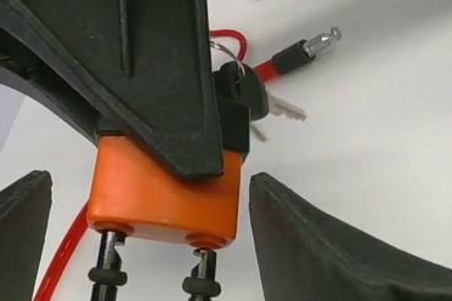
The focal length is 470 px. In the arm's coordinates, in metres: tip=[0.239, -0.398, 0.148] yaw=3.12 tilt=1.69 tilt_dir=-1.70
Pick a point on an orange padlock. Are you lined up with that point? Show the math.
Orange padlock: at (140, 199)
Spot straight below the gripper: (148, 179)
Error right in the picture ≈ 0.008 m
Error up in the picture ≈ -0.020 m
Picture right, in the arm's axes = (cos(yaw), sin(yaw)) = (cos(3.12), sin(3.12)) = (-1.000, 0.022)
Picture up, in the arm's axes = (-sin(yaw), cos(yaw)) = (-0.022, -1.000)
Move = error right × picture right + error up × picture up = 0.008 × (-1.000, 0.022) + (-0.020) × (-0.022, -1.000) = (-0.008, 0.020) m
New position = tip + move = (0.239, -0.398) + (-0.008, 0.020) = (0.231, -0.378) m
Length of the move = √((-0.008)² + 0.020²) = 0.022 m
Lined up (within 0.02 m)? 0.022 ≥ 0.02, so no
